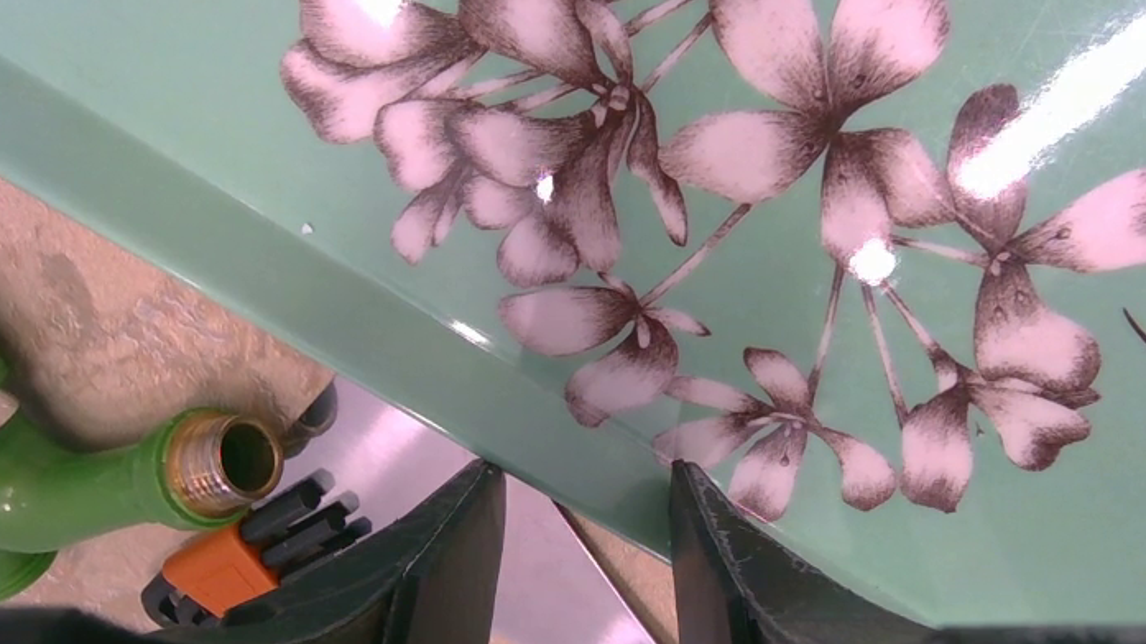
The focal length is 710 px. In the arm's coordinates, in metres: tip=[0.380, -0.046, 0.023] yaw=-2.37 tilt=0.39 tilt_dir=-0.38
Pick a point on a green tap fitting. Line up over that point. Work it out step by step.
Green tap fitting: pixel (20, 495)
Spot straight below the gripper: (588, 471)
Gap right in the image ≈ -0.133 m
Gap up in the image ≈ -0.015 m
Image right, in the arm's axes = (cos(yaw), sin(yaw)) = (cos(-2.37), sin(-2.37)) = (-0.717, -0.697)
Image up, in the arm's axes = (-sin(yaw), cos(yaw)) = (0.697, -0.717)
Move = gap right * image right + gap up * image up = -0.133 * (-0.717, -0.697) + (-0.015) * (0.697, -0.717) = (0.085, 0.103) m
Target = tip + move = (0.380, -0.046) + (0.085, 0.103) = (0.465, 0.057) m
Length of the move = sqrt(0.085^2 + 0.103^2) = 0.134 m
Already lined up (within 0.02 m)? 0.134 >= 0.02, so no
